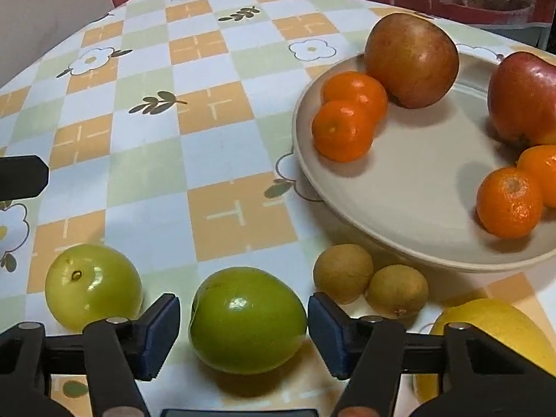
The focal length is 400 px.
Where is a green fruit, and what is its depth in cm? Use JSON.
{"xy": [247, 321], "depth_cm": 12.6}
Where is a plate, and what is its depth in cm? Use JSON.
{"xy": [420, 176], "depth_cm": 22.0}
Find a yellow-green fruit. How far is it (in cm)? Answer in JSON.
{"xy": [93, 285], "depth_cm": 16.6}
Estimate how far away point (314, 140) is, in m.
0.23
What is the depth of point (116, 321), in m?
0.10
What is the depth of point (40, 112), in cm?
35.0
